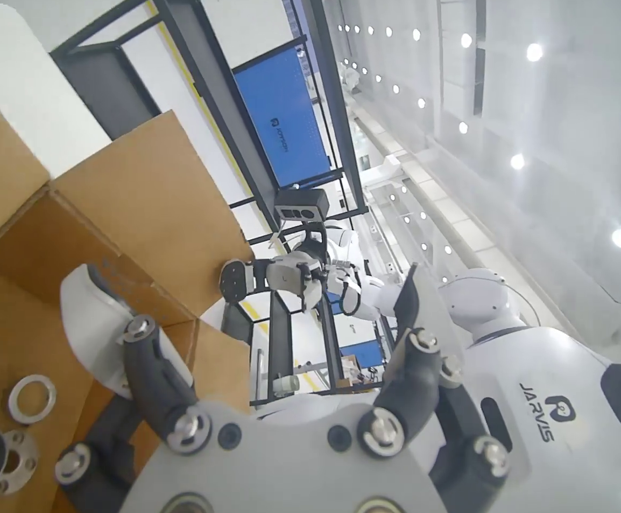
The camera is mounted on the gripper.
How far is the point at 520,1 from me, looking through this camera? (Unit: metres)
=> 3.050 metres.
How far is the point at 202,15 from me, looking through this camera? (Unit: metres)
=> 0.753 metres.
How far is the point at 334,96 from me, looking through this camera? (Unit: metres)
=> 0.755 metres.
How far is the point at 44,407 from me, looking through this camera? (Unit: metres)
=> 0.241 metres.
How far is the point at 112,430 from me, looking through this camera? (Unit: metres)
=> 0.071 metres.
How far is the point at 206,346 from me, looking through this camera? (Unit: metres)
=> 0.339 metres.
